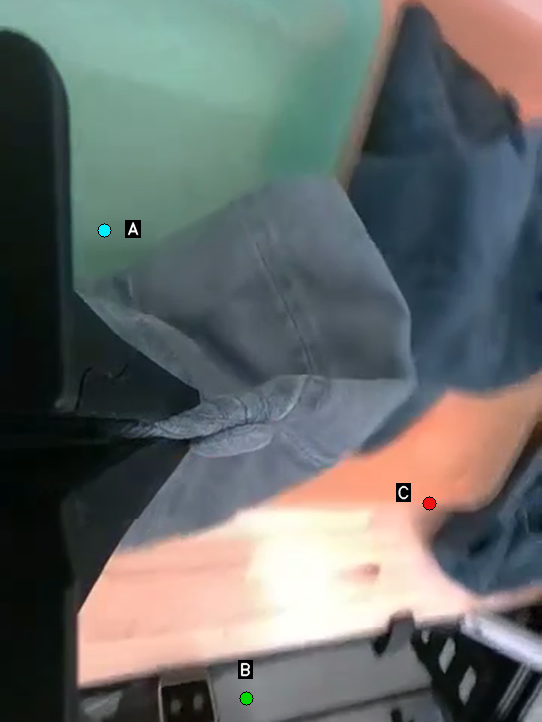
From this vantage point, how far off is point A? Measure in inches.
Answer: Roughly 10 in from the viewpoint.
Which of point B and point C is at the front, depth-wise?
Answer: Point C.
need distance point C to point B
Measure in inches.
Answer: About 78 in apart.
